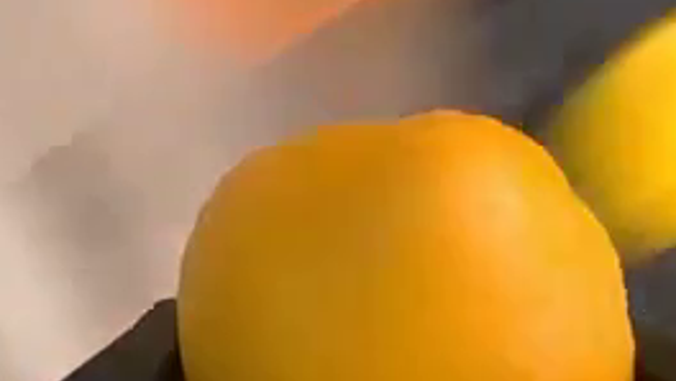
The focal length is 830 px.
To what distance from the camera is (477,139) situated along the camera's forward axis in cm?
8.4

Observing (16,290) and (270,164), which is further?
(16,290)

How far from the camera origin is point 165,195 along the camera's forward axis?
239 mm

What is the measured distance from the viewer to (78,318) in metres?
0.246

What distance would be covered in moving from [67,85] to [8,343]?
0.080 meters

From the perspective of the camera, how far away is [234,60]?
0.232 meters

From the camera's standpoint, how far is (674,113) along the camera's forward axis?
174 mm

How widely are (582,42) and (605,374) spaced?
0.160 meters

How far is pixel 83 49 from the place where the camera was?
0.235m

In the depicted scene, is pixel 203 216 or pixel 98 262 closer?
pixel 203 216

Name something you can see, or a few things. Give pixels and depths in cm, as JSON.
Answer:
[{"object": "yellow lemon", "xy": [400, 351], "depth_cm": 7.7}]

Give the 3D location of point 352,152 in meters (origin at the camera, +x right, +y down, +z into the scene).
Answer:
(0.001, -0.004, 0.085)

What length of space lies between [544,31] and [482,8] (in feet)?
0.058

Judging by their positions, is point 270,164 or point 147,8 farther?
point 147,8

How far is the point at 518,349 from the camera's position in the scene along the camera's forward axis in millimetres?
77

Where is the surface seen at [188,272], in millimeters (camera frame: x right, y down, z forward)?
(-16, 9, 88)

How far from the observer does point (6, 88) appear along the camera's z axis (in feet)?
0.782

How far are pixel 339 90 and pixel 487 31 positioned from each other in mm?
43
